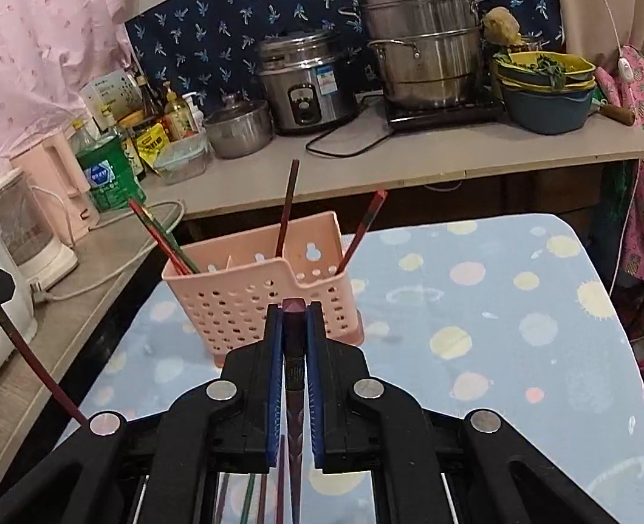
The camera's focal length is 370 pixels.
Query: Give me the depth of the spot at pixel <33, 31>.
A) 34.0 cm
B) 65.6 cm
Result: B
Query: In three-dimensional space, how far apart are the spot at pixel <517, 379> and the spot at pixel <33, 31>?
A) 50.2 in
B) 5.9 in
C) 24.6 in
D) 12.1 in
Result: A
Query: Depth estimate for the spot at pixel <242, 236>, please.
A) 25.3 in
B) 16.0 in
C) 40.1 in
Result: B
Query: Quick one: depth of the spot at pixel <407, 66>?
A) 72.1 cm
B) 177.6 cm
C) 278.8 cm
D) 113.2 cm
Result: A
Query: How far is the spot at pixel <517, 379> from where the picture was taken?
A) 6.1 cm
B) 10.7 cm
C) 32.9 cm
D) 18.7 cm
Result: C
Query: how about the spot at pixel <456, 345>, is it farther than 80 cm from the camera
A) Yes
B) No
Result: B
